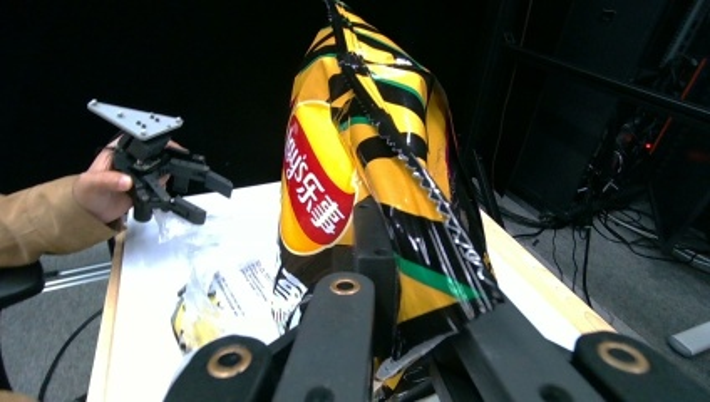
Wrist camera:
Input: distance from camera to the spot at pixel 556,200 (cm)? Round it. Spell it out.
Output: One hundred sixty-three centimetres.
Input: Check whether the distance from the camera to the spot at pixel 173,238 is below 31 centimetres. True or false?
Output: False.
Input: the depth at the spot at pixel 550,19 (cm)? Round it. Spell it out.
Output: One hundred twenty-seven centimetres.
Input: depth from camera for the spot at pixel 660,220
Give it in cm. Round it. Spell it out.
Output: One hundred fifty-seven centimetres.
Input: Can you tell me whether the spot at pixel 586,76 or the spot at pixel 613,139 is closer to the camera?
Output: The spot at pixel 586,76.
